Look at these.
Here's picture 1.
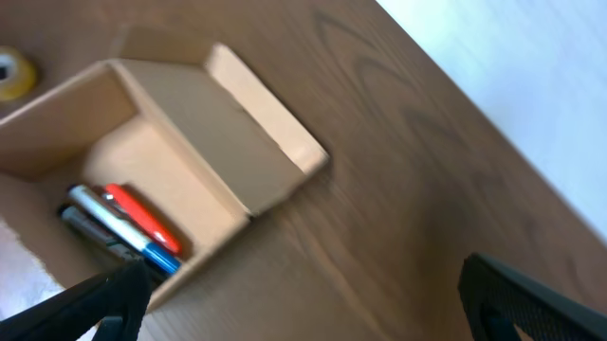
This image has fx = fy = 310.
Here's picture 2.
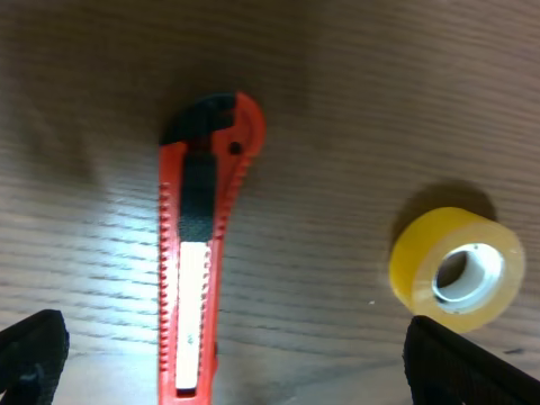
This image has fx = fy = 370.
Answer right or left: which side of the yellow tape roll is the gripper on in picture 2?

left

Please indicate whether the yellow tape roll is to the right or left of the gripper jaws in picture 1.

left

